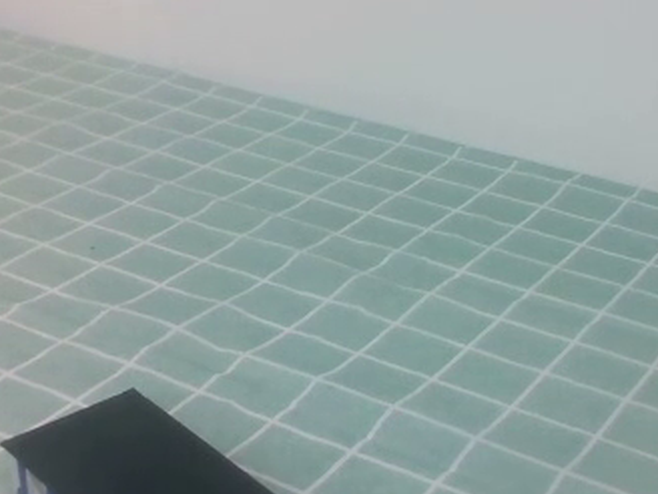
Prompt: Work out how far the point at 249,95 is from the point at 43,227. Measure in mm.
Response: 304

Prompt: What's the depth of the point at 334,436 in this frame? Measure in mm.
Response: 648

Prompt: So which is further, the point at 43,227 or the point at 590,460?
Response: point at 43,227

